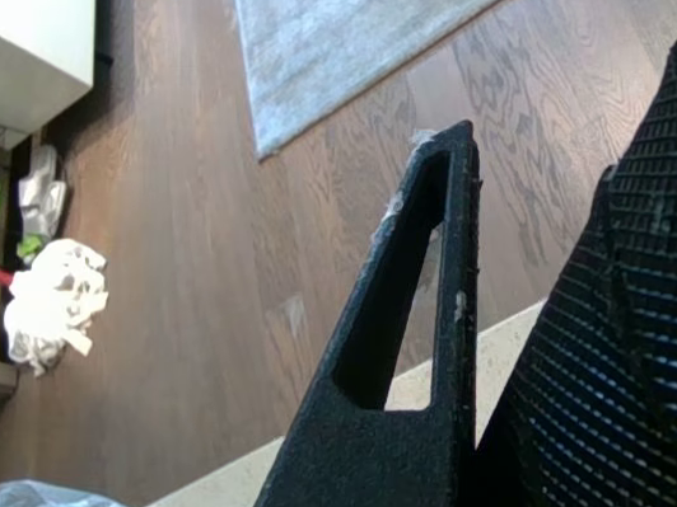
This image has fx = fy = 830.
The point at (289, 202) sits 2.09 m from the camera.
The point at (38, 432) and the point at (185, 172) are 0.81 m apart.
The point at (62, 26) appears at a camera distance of 2.76 m.
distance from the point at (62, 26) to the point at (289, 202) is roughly 1.17 m
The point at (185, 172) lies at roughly 2.42 m from the camera.
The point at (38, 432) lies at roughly 2.46 m from the camera.
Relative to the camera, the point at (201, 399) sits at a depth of 2.07 m.
